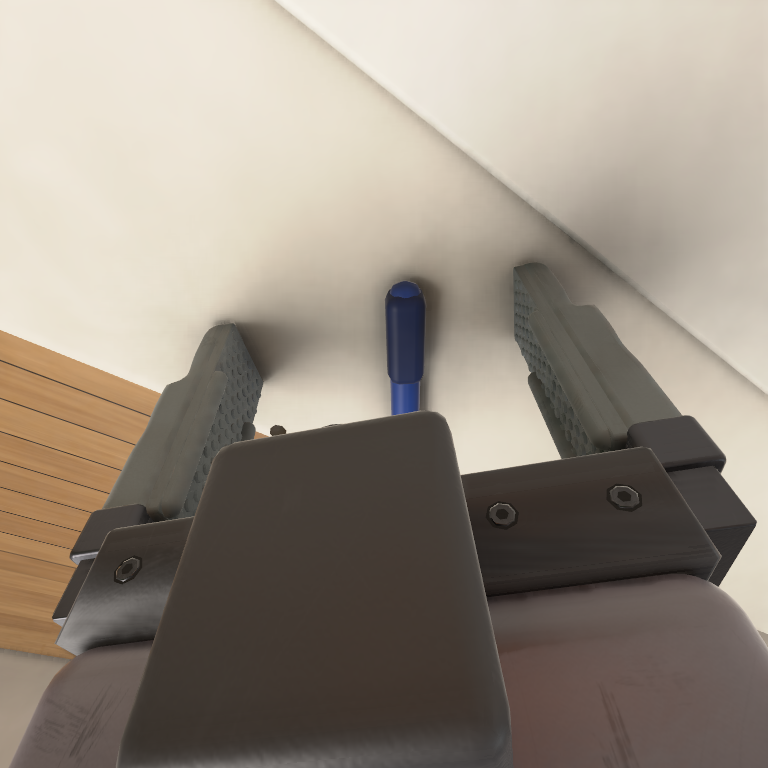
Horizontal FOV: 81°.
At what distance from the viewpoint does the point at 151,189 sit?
0.411ft

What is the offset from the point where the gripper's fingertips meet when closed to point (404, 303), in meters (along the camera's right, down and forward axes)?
(0.009, -0.006, -0.019)

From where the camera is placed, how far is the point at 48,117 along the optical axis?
11.3 cm

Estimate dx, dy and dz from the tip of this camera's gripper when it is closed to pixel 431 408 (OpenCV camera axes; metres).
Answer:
(0.022, 0.029, 0.026)

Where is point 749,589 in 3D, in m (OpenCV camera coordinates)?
(0.245, 0.137, 0.299)

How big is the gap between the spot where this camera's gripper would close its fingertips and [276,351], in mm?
38

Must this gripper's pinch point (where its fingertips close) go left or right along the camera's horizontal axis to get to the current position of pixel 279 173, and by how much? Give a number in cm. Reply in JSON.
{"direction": "left", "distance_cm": 2.7}

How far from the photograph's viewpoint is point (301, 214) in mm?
131

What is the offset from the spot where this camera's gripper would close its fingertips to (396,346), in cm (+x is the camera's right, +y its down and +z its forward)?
(0.6, 0.7, -1.0)

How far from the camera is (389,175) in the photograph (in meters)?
0.125

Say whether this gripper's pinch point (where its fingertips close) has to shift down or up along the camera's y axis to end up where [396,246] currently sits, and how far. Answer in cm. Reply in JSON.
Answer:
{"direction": "up", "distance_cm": 2.3}

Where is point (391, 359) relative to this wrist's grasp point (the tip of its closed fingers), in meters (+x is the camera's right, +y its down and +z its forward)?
(0.005, 0.011, -0.006)

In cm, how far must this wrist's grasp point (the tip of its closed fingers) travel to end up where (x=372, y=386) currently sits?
2.7

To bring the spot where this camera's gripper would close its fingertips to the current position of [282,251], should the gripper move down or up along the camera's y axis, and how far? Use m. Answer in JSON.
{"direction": "up", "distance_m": 0.022}

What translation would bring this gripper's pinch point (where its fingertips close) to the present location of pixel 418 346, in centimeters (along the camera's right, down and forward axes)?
(1.4, 0.7, -1.0)

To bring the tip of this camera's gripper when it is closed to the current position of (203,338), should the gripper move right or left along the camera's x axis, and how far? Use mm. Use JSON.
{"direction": "left", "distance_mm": 58}

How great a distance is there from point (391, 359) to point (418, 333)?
0.045ft

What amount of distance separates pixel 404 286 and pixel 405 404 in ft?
0.153

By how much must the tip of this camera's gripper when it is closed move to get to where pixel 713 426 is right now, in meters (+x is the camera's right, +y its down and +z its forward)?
(0.146, 0.038, 0.038)
